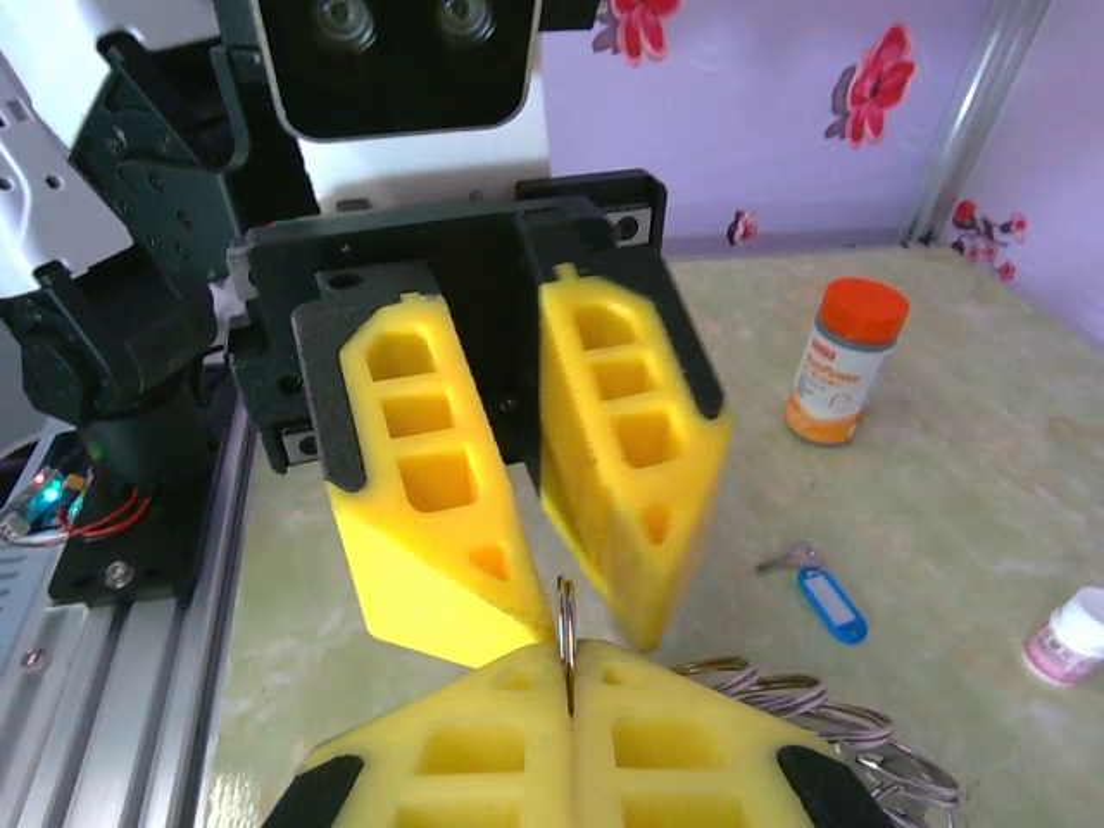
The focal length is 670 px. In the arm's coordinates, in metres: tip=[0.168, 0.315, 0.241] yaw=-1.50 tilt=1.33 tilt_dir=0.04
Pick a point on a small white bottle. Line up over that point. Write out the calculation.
Small white bottle: pixel (1063, 651)
Going straight down, the gripper lands: below the picture
Offset right in the picture: about 0.266 m
Offset up in the picture: about 0.134 m
Picture right, in the arm's axes = (cos(yaw), sin(yaw)) = (cos(-1.50), sin(-1.50)) = (0.071, -0.997)
Picture up, in the arm's axes = (-sin(yaw), cos(yaw)) = (0.997, 0.071)
Move = offset right * picture right + offset up * picture up = 0.266 * (0.071, -0.997) + 0.134 * (0.997, 0.071) = (0.152, -0.256) m
Target = tip + move = (0.168, 0.315) + (0.152, -0.256) = (0.320, 0.059) m
Length of the move = sqrt(0.152^2 + (-0.256)^2) = 0.298 m
Lined up already (within 0.02 m)? 0.298 >= 0.02, so no
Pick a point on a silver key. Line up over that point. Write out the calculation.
Silver key: pixel (802, 556)
Going straight down, the gripper lands: below the picture
Offset right in the picture: about 0.161 m
Offset up in the picture: about 0.208 m
Picture right, in the arm's axes = (cos(yaw), sin(yaw)) = (cos(-1.50), sin(-1.50)) = (0.071, -0.997)
Picture up, in the arm's axes = (-sin(yaw), cos(yaw)) = (0.997, 0.071)
Move = offset right * picture right + offset up * picture up = 0.161 * (0.071, -0.997) + 0.208 * (0.997, 0.071) = (0.219, -0.146) m
Target = tip + move = (0.168, 0.315) + (0.219, -0.146) = (0.387, 0.169) m
Length of the move = sqrt(0.219^2 + (-0.146)^2) = 0.263 m
Lined up already (within 0.02 m)? 0.263 >= 0.02, so no
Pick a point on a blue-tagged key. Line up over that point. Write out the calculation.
Blue-tagged key: pixel (821, 590)
Going straight down, the gripper lands: below the picture
Offset right in the picture: about 0.164 m
Offset up in the picture: about 0.182 m
Picture right, in the arm's axes = (cos(yaw), sin(yaw)) = (cos(-1.50), sin(-1.50)) = (0.071, -0.997)
Picture up, in the arm's axes = (-sin(yaw), cos(yaw)) = (0.997, 0.071)
Move = offset right * picture right + offset up * picture up = 0.164 * (0.071, -0.997) + 0.182 * (0.997, 0.071) = (0.193, -0.151) m
Target = tip + move = (0.168, 0.315) + (0.193, -0.151) = (0.361, 0.164) m
Length of the move = sqrt(0.193^2 + (-0.151)^2) = 0.245 m
Lined up already (within 0.02 m)? 0.245 >= 0.02, so no
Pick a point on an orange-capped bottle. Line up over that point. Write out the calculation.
Orange-capped bottle: pixel (865, 311)
Going straight down, the gripper lands: below the picture
Offset right in the picture: about 0.197 m
Offset up in the picture: about 0.309 m
Picture right, in the arm's axes = (cos(yaw), sin(yaw)) = (cos(-1.50), sin(-1.50)) = (0.071, -0.997)
Picture up, in the arm's axes = (-sin(yaw), cos(yaw)) = (0.997, 0.071)
Move = offset right * picture right + offset up * picture up = 0.197 * (0.071, -0.997) + 0.309 * (0.997, 0.071) = (0.322, -0.174) m
Target = tip + move = (0.168, 0.315) + (0.322, -0.174) = (0.490, 0.141) m
Length of the move = sqrt(0.322^2 + (-0.174)^2) = 0.366 m
Lined up already (within 0.02 m)? 0.366 >= 0.02, so no
